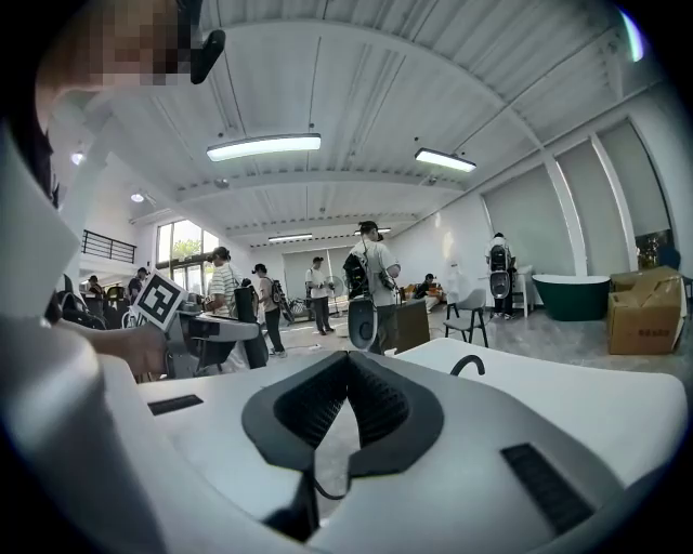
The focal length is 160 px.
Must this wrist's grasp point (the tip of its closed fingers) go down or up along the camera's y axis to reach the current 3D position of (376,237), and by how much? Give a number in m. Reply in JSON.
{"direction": "up", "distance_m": 0.421}

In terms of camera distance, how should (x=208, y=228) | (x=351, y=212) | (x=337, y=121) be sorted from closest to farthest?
(x=337, y=121), (x=208, y=228), (x=351, y=212)

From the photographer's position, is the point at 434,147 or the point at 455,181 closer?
the point at 434,147

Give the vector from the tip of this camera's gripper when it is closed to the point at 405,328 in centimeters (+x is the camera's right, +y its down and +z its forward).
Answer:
(62.6, 55.6, 163.4)

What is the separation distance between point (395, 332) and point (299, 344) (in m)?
2.35

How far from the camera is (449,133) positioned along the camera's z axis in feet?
5.33

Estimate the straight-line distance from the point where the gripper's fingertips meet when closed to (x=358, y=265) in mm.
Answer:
1376

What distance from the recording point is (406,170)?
2500mm

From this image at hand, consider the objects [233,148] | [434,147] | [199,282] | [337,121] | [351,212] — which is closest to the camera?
[233,148]

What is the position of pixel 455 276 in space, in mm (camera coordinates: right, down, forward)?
(2527, 65, 3580)

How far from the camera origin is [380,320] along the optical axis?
146.0 cm

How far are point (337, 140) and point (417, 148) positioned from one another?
3.857 ft

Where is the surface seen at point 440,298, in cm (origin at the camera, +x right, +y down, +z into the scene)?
(241.5, 65.3, 408.6)

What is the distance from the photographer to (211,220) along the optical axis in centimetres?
286.7

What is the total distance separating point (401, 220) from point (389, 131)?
3.09 metres

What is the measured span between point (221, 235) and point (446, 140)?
15.898 feet

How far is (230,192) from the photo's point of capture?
6.486 feet

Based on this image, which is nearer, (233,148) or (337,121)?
(233,148)

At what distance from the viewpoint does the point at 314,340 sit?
328.9 cm

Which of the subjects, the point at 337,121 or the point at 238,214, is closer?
the point at 337,121

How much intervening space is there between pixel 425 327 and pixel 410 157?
2457 millimetres

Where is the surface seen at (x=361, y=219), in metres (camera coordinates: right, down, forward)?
(0.307, -1.483, 4.350)

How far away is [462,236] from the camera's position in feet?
11.11

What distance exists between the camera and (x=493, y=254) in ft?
7.14

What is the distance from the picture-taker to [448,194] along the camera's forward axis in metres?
3.41

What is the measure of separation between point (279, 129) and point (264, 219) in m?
2.54

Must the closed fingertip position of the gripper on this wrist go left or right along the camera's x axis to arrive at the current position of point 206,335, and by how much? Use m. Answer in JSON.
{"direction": "left", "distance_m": 0.189}
